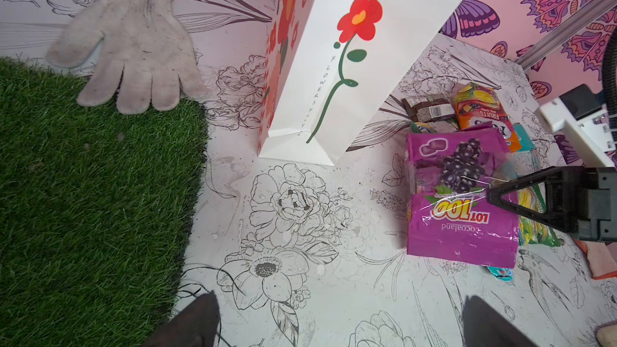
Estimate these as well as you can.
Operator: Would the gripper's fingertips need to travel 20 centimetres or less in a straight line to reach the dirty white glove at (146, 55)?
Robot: no
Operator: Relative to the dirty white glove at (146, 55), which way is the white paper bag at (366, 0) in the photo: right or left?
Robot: right
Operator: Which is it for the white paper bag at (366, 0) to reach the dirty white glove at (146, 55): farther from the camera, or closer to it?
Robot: farther
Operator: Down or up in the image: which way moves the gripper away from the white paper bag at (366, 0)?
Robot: down
